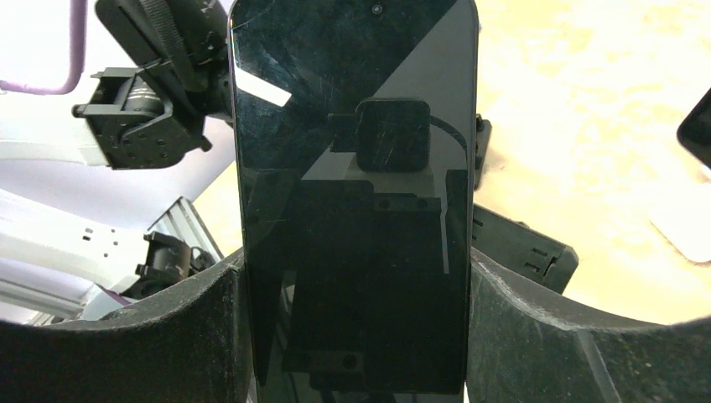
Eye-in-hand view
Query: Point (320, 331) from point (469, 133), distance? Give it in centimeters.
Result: 7.7
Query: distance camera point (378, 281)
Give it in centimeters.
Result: 11.5
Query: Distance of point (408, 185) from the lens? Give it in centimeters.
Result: 10.9
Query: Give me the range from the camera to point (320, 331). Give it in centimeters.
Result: 11.9
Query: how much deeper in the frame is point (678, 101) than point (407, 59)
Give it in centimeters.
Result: 31.0
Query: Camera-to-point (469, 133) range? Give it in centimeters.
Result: 10.5
